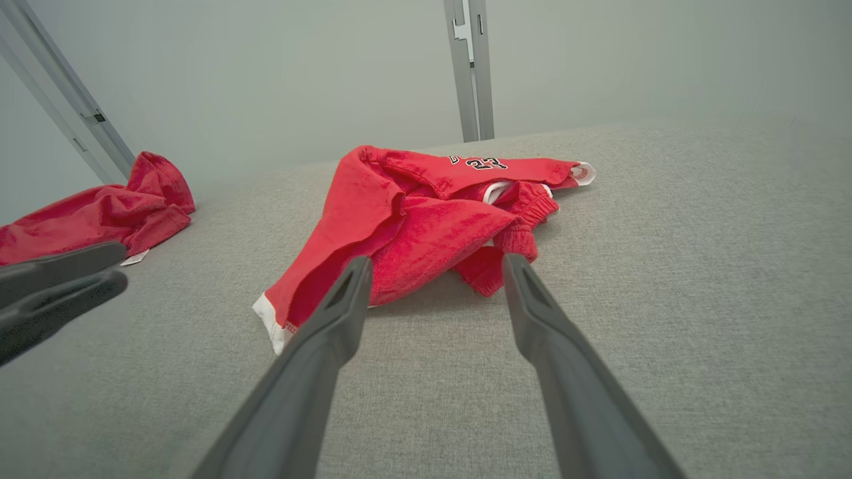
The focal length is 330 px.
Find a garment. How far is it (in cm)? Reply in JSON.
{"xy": [413, 220], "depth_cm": 23.5}
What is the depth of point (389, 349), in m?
0.23
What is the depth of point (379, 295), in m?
0.23
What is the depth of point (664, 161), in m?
0.34
